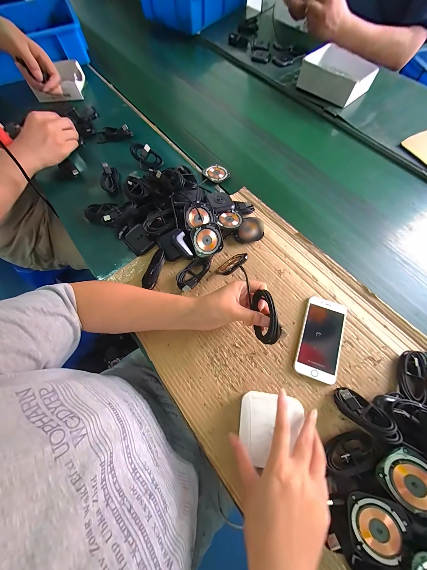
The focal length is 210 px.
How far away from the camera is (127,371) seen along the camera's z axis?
464 millimetres

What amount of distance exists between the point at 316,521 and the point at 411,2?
1.320 meters

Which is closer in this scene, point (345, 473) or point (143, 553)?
point (143, 553)

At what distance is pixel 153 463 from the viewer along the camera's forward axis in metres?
0.259

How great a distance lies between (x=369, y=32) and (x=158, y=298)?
1.027m

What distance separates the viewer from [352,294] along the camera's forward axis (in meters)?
0.389

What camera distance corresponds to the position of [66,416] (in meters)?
0.219

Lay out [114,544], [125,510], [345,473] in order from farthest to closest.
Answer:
1. [345,473]
2. [125,510]
3. [114,544]

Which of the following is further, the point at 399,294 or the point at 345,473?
the point at 399,294

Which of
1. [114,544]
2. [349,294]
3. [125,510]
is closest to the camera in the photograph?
[114,544]

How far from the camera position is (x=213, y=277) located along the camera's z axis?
16.00 inches

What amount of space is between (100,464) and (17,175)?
1.933 feet

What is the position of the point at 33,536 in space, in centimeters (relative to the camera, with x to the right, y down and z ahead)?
(-13.7, 19.0, 15.7)

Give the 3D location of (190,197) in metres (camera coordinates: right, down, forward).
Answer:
(-0.047, -0.179, 0.421)

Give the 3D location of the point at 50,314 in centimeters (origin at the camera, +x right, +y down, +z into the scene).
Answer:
(-22.5, 4.1, 28.4)

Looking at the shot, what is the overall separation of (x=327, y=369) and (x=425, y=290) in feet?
0.863

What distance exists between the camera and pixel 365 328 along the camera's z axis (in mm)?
361

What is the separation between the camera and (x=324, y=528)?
21.1 cm

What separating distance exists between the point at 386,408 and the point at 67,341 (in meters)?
0.479

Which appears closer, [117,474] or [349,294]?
[117,474]

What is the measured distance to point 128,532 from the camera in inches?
7.71

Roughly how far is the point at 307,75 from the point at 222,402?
0.874m

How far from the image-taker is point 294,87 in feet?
2.102
